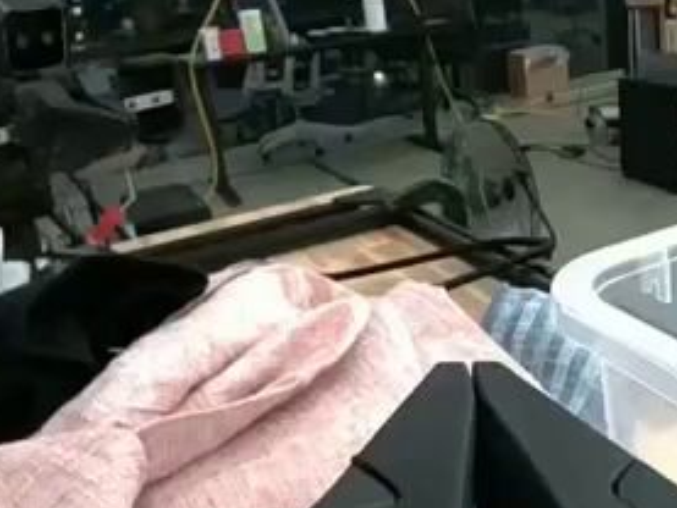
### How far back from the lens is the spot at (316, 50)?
Estimated at 4540 millimetres.

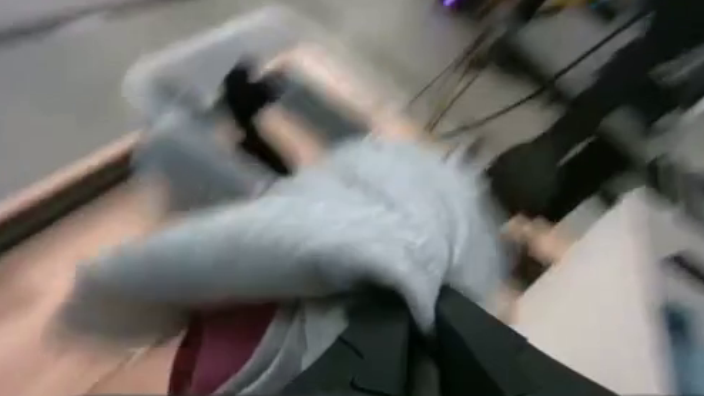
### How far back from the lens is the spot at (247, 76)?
Estimated at 495 millimetres.

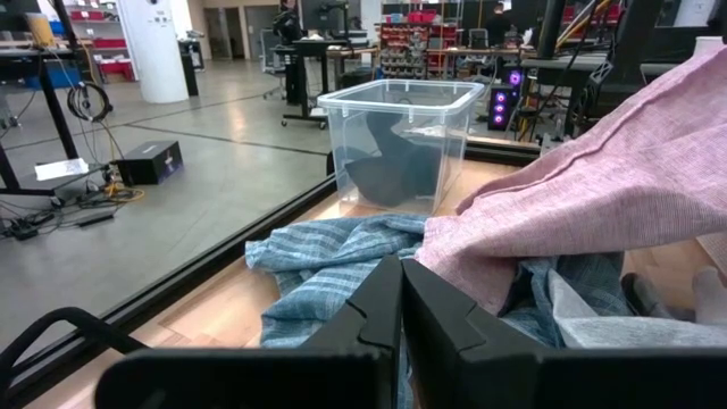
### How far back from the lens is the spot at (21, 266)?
Estimated at 1890 millimetres.

